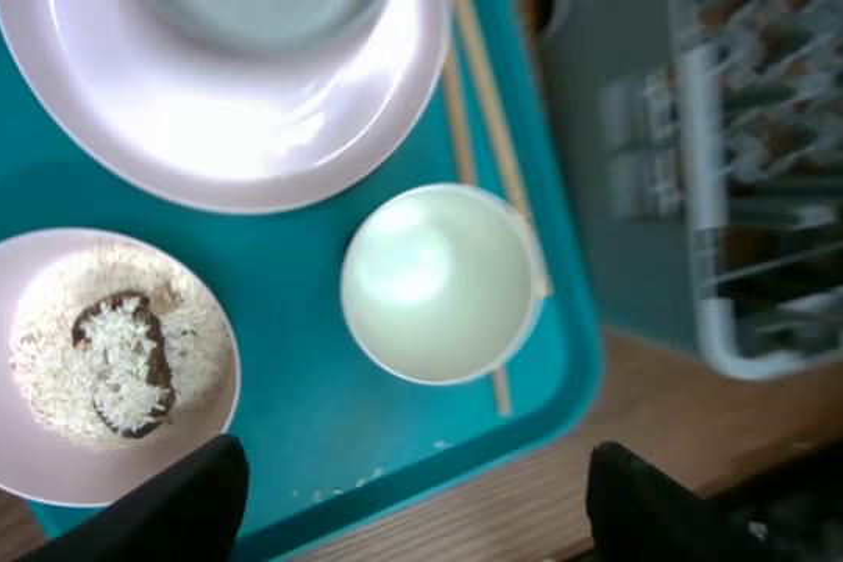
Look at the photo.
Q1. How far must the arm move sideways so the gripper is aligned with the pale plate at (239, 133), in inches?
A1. left 3.4

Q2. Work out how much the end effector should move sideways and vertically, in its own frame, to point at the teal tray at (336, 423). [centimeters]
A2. left 4.6, down 12.3

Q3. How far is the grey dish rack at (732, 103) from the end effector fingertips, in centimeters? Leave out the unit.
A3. 29.0

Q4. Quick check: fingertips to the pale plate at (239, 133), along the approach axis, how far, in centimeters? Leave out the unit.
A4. 18.1

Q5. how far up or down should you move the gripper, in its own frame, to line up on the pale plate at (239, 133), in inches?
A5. up 1.2

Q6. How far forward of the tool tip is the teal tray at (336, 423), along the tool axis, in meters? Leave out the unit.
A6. 0.148

